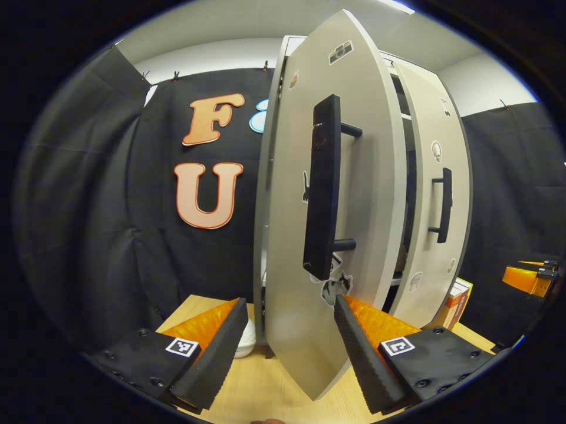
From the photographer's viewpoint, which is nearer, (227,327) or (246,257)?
(227,327)

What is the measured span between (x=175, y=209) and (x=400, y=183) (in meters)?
0.945

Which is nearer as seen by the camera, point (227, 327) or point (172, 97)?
point (227, 327)

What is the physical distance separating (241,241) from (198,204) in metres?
0.283

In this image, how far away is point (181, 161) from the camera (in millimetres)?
806

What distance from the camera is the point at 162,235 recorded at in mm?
840

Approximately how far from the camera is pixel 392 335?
0.232 ft

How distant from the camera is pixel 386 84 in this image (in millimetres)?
108

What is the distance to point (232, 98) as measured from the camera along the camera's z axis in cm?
81.0

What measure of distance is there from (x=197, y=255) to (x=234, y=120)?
78.6 centimetres

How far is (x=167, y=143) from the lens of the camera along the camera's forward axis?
2.619 ft

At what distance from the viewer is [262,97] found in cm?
82.5

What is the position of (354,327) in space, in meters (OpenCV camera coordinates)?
(0.043, 0.081, 0.090)

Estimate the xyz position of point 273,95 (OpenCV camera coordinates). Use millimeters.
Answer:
(-23, -282, 331)

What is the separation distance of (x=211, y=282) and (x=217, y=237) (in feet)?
0.928

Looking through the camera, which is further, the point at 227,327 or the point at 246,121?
the point at 246,121

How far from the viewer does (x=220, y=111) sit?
807 millimetres

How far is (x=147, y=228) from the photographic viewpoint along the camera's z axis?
0.792 m

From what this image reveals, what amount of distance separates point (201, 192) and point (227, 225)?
0.704 feet

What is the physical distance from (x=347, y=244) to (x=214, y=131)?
2.981ft

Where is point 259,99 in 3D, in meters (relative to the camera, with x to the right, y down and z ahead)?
(-0.128, -0.669, 0.824)
